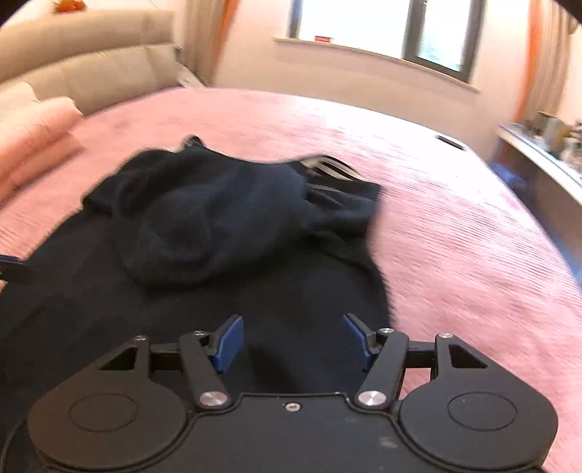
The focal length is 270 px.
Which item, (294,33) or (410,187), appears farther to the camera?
(294,33)

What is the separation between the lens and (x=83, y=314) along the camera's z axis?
201mm

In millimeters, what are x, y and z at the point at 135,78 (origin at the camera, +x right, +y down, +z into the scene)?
(-884, -973, 1070)

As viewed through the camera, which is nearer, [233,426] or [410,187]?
[233,426]

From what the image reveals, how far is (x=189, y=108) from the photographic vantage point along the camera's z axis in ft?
2.911

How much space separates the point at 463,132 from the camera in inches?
65.08

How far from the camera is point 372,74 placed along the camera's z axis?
1613 millimetres

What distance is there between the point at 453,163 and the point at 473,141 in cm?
137.1

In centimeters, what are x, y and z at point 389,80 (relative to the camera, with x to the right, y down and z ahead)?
(69.9, -127.1, 161.0)

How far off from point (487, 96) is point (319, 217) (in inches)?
85.83

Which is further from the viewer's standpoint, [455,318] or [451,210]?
[451,210]

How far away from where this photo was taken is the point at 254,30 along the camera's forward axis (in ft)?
5.102

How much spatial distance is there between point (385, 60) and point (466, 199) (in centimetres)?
163.7

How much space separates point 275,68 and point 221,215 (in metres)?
1.984

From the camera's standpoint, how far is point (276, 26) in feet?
4.968

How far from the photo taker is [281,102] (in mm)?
1088

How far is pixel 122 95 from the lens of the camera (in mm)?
1035

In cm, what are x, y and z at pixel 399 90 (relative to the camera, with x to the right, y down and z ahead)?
(77.9, -120.5, 163.2)

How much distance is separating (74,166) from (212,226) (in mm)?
517

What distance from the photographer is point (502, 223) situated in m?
0.487

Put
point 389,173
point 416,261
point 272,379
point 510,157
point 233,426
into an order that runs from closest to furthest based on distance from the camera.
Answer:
point 233,426 < point 272,379 < point 416,261 < point 389,173 < point 510,157

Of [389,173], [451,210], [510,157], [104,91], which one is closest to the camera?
[451,210]

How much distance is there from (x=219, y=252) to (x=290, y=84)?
6.525ft
